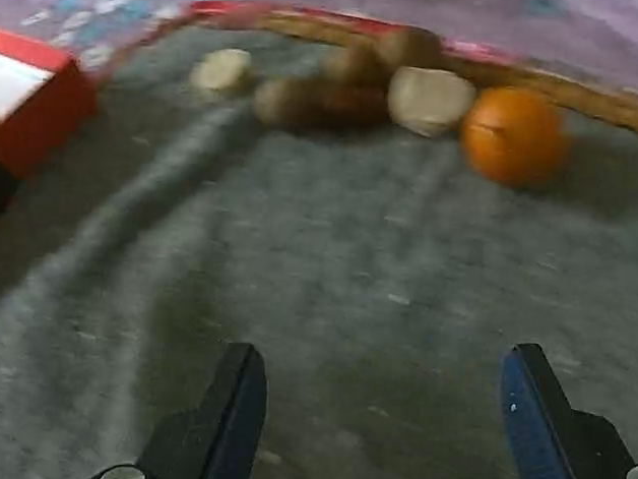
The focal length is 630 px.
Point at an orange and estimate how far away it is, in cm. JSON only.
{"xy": [511, 129], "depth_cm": 20.5}
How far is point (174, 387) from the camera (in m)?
0.188
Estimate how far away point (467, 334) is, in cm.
19.1
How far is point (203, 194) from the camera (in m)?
0.241
